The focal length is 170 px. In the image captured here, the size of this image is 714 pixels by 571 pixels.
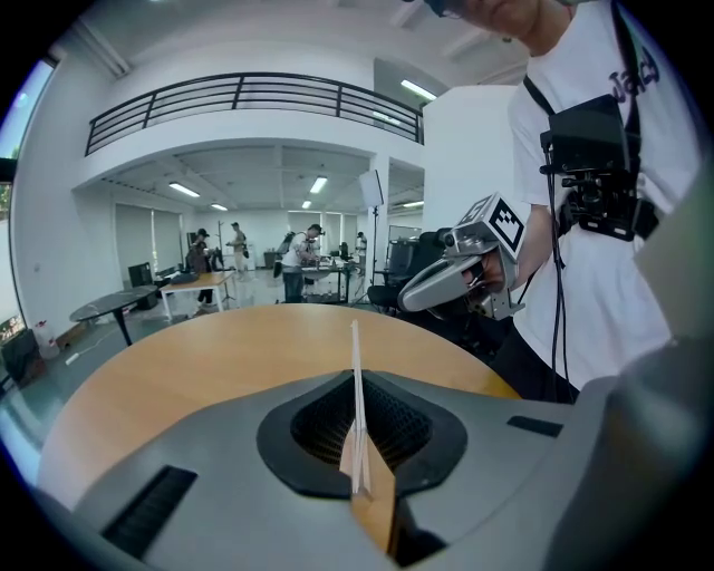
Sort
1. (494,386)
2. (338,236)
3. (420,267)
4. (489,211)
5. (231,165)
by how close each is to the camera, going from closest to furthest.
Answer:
(489,211), (494,386), (420,267), (231,165), (338,236)

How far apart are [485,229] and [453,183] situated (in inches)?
94.16

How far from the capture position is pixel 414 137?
7.006ft

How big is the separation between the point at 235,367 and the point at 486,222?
47.6cm

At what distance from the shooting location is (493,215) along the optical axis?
0.142 meters

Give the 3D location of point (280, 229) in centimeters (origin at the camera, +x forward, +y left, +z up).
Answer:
(452.0, 216.2, 177.6)

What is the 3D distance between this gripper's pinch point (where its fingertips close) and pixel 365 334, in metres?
0.357

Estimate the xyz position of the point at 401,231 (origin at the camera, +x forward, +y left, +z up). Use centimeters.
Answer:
(393.8, -112.4, 144.4)

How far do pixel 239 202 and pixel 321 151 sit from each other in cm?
324.3

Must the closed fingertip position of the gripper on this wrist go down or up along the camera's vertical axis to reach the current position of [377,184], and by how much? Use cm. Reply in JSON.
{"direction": "up", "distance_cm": 109.8}

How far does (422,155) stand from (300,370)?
10.240 feet

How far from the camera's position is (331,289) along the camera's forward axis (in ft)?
9.486

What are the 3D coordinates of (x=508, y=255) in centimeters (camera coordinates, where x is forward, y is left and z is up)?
(14.5, -16.7, 3.7)

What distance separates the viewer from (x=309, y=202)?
427.5 centimetres

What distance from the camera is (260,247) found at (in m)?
4.397

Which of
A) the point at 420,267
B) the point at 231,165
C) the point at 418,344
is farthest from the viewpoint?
the point at 231,165

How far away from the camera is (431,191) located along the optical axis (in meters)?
2.151

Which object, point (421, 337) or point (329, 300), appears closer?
point (421, 337)

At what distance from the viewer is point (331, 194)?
13.844 ft

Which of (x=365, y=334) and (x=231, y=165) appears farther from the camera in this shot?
(x=231, y=165)

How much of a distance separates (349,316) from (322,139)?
2232 millimetres

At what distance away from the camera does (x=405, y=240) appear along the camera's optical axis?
1862mm

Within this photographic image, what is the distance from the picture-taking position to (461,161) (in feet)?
5.273

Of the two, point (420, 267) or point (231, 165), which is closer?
point (420, 267)

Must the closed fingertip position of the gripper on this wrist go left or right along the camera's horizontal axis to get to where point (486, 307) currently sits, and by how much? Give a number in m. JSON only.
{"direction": "right", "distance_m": 0.151}

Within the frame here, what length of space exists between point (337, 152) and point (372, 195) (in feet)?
4.787

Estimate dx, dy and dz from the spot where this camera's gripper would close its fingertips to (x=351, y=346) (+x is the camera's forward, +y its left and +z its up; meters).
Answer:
(0.294, 0.016, -0.085)
